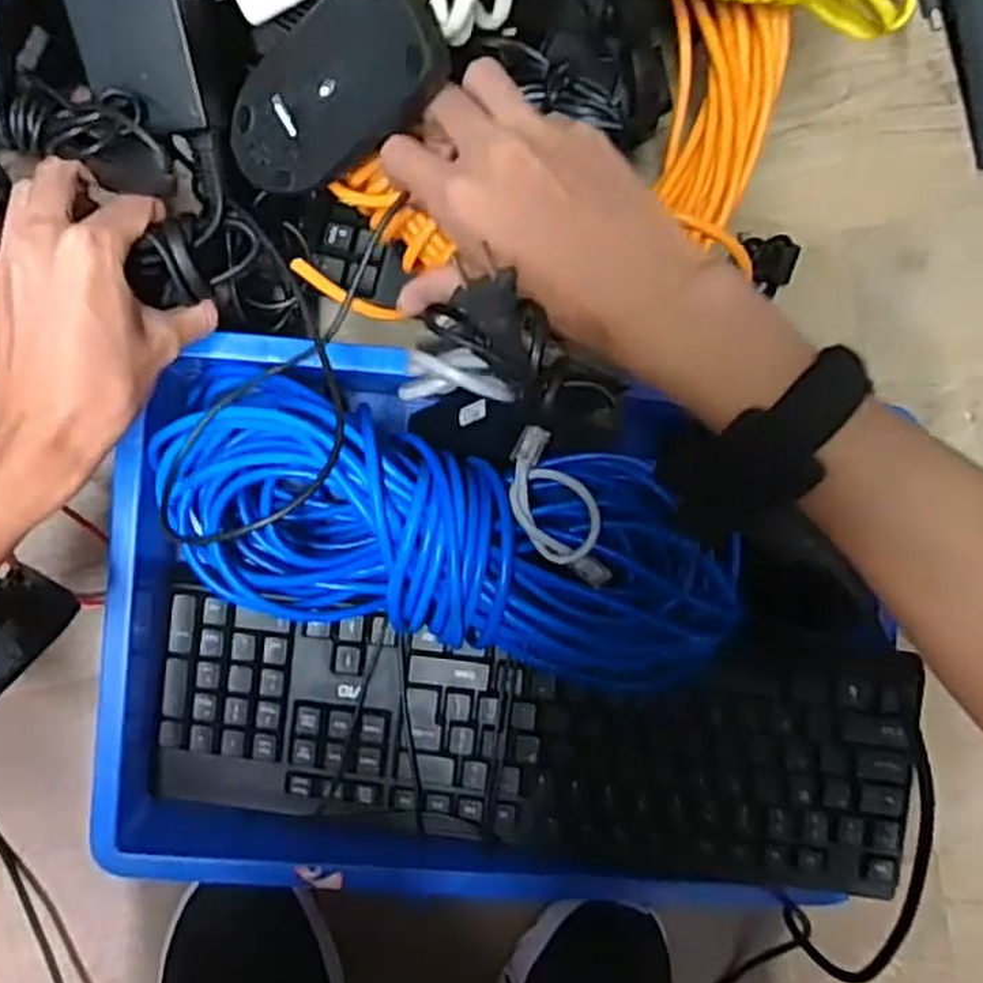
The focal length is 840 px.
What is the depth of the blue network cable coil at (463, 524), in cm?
44.9
